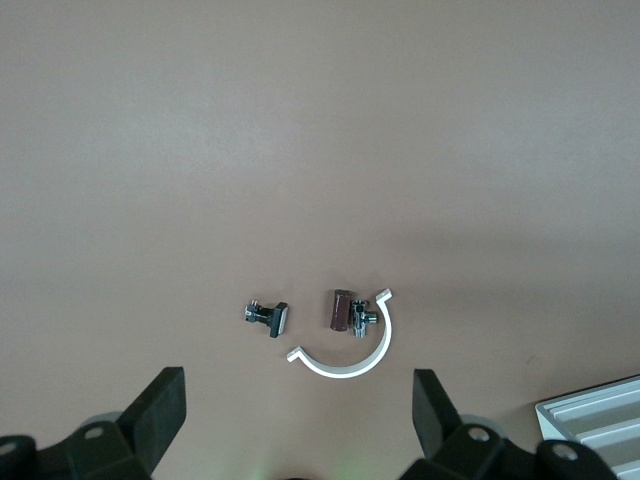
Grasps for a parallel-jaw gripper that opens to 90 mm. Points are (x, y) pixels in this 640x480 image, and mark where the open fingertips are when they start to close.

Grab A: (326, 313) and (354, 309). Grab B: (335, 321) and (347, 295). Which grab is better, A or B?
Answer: A

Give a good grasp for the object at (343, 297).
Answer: [[326, 306], [356, 310]]

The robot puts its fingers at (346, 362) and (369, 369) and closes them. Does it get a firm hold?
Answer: No

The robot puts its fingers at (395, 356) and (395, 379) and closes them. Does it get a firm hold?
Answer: No

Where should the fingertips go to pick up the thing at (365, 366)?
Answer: [[357, 377], [358, 354]]

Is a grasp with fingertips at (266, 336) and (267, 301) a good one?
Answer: Yes

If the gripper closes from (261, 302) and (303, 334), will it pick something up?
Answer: No

